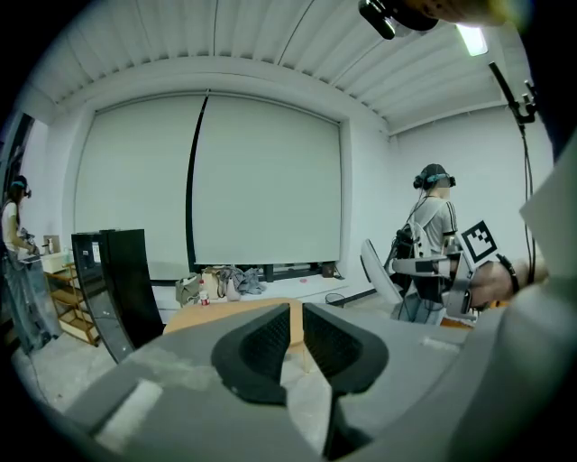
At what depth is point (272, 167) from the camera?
1343 mm

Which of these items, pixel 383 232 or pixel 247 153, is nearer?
pixel 247 153

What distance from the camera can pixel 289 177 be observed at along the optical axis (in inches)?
55.82

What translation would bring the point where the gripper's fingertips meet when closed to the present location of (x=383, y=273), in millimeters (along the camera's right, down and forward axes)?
(455, 154, 471)

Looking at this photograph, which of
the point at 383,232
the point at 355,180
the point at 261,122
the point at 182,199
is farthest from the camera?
the point at 383,232

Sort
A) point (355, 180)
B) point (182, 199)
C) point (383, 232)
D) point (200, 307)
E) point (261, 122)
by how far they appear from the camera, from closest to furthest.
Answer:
point (200, 307) < point (182, 199) < point (261, 122) < point (355, 180) < point (383, 232)

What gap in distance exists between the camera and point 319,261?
165.7 cm

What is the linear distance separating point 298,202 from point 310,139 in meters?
0.81

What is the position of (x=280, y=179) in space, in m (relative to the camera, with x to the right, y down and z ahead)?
(-0.102, -0.567, 1.386)

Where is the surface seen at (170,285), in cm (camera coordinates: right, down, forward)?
(-129.5, 58.0, 112.9)

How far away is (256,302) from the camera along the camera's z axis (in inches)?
39.44

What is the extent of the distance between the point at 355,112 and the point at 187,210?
7.739 ft

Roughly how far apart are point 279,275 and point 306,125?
188.9 cm

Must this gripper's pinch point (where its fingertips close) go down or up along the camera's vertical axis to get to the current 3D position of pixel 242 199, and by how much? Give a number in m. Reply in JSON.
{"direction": "up", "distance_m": 0.376}

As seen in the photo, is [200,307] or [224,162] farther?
[224,162]

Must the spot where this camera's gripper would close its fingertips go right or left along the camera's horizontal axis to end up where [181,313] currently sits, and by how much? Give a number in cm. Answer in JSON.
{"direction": "left", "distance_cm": 77.9}

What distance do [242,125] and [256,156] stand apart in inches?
15.29

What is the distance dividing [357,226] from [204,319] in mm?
1766

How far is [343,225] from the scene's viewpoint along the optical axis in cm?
163.8

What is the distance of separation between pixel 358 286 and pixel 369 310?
359 mm

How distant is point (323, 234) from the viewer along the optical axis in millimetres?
1632

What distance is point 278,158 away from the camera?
1.35 metres

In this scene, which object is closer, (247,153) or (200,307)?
(200,307)

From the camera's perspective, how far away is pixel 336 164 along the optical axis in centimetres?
159.8

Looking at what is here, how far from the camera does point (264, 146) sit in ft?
4.21

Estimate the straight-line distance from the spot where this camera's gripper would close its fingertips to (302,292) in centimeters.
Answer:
142.6

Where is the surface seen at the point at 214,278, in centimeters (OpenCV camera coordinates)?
(-68.0, 41.3, 108.2)
